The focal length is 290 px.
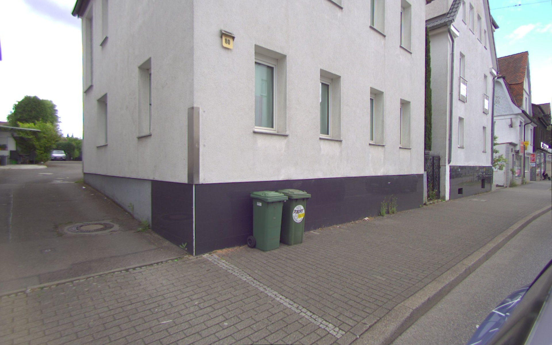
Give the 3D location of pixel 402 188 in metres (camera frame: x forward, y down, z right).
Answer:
(8.91, 0.58, 4.07)

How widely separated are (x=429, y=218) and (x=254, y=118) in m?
5.53

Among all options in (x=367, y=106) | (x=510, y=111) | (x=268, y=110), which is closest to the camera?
(x=268, y=110)

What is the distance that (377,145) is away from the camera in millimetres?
7957

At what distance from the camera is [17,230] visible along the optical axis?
16.6 feet

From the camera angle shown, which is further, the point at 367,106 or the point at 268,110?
the point at 367,106

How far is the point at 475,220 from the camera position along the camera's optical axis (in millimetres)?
7501

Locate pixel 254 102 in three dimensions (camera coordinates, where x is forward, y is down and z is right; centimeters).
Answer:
(542, -122, -34)

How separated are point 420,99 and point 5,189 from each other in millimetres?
13878

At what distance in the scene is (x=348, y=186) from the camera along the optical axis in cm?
694

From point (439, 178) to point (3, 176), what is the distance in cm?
1916

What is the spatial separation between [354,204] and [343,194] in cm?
55

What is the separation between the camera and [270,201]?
457 centimetres

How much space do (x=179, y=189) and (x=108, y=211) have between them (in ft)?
10.7

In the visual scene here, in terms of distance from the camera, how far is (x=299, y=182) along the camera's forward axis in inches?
229

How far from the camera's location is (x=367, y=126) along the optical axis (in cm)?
751

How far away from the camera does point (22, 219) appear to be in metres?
5.73

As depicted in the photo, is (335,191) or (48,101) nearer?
(335,191)

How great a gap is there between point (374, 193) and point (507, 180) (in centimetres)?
2176

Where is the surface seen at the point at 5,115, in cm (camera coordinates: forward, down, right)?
(2692, -490, -2516)

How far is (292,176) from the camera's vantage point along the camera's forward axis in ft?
18.7

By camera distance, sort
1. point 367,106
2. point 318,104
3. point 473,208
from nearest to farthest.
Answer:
point 318,104 → point 367,106 → point 473,208

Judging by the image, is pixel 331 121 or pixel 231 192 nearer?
pixel 231 192
